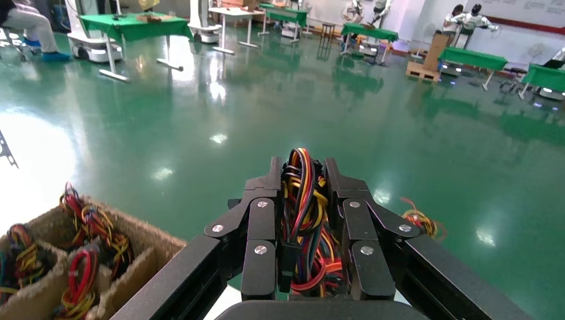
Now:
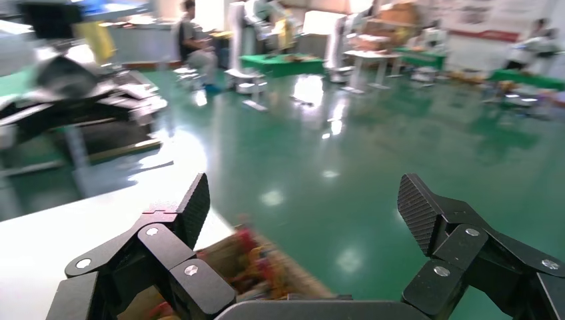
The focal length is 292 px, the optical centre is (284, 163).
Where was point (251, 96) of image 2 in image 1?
[109, 64]
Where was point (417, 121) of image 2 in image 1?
[287, 76]
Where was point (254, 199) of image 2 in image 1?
[130, 175]
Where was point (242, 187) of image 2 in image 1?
[114, 166]
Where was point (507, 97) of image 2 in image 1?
[359, 48]
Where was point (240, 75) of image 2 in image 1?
[86, 39]
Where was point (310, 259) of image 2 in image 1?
[195, 219]
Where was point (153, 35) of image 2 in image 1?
out of view
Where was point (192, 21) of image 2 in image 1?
out of view
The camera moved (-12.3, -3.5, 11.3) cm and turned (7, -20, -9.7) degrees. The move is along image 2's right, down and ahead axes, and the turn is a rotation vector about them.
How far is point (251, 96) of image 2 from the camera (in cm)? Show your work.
In image 1: (109, 64)
Lens distortion: small
With the camera's turn undone = (109, 64) rotated by (-7, 20, 9.7) degrees = (244, 96)
Disparity in x = 244 - 251 = -7 px, too small to triangulate
Estimated depth ≈ 399.9 cm
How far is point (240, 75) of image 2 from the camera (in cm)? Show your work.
In image 1: (86, 39)
Lens distortion: small
With the camera's turn undone = (86, 39) rotated by (-7, 20, 9.7) degrees = (231, 75)
Disparity in x = 231 - 240 = -9 px, too small to triangulate
Estimated depth ≈ 370.2 cm
